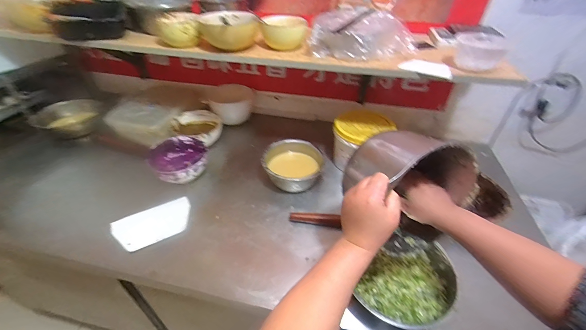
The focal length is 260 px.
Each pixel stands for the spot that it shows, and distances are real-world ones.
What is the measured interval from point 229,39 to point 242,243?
0.547 metres

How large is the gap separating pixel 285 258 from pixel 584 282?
0.508 metres

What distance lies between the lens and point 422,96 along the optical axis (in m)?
1.027

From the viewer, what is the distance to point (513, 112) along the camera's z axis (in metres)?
1.002

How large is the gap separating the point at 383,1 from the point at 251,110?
62.9cm

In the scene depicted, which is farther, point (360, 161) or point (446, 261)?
point (446, 261)

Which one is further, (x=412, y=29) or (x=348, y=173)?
(x=412, y=29)

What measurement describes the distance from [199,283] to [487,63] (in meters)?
0.837

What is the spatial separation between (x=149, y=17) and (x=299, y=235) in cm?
77.6

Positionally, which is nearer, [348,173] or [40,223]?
[348,173]

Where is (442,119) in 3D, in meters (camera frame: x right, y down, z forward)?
(0.619, -0.188, 1.087)

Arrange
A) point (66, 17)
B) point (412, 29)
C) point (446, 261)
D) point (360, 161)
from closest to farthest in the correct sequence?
point (360, 161) → point (446, 261) → point (66, 17) → point (412, 29)

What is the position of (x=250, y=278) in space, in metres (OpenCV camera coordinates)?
(-0.098, 0.263, 0.604)

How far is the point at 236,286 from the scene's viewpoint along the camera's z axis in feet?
1.931

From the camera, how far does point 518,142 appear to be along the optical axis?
3.625ft

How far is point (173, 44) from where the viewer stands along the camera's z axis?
29.42 inches

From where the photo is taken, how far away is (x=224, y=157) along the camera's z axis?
3.322 feet

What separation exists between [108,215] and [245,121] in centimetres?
61.3

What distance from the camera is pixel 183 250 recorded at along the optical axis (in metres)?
0.655

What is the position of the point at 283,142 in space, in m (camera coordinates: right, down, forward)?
(-0.030, -0.074, 0.864)

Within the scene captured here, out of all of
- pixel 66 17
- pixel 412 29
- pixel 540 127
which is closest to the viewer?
pixel 66 17

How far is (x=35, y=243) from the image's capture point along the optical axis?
2.257 feet

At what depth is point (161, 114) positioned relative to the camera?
0.984 m
